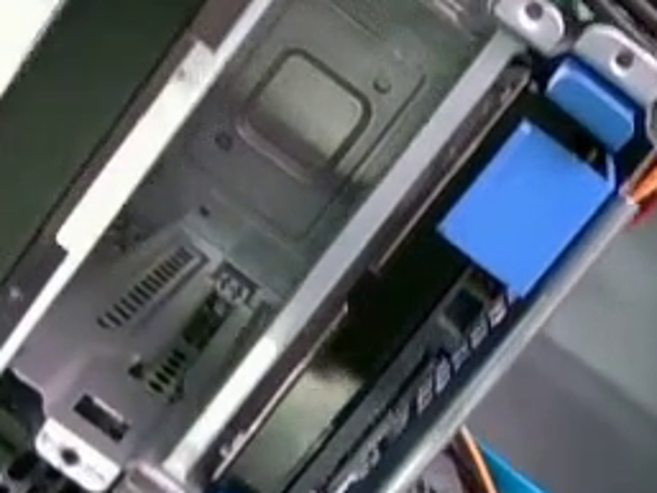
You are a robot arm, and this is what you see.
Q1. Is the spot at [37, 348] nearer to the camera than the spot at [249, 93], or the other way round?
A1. spot at [37, 348]

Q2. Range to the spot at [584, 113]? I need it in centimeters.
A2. 17.5

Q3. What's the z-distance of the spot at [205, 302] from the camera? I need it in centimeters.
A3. 30.3

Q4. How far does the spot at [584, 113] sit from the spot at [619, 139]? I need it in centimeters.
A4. 0.8

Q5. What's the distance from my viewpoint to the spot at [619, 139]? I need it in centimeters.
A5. 17.5

